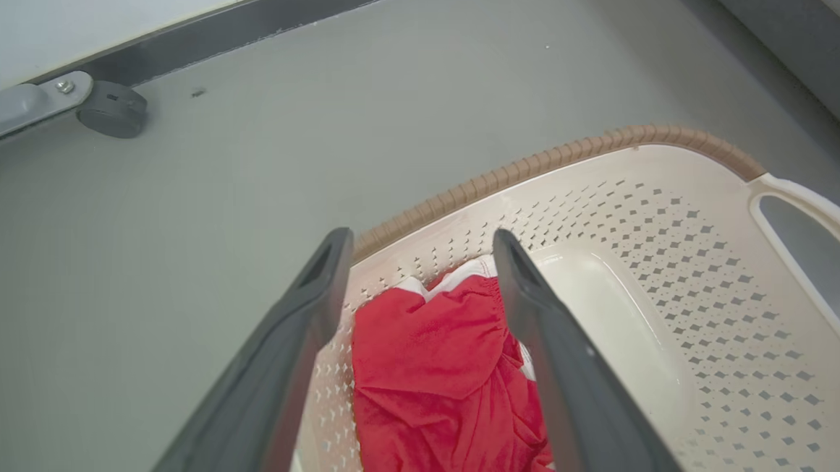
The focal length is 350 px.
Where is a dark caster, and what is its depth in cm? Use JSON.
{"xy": [111, 107], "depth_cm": 37.7}
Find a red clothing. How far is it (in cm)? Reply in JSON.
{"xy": [432, 371], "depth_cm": 24.6}
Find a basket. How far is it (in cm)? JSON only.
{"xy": [679, 241], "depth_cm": 25.1}
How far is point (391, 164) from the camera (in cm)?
39.4
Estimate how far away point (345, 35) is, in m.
0.452
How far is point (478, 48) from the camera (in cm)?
43.9
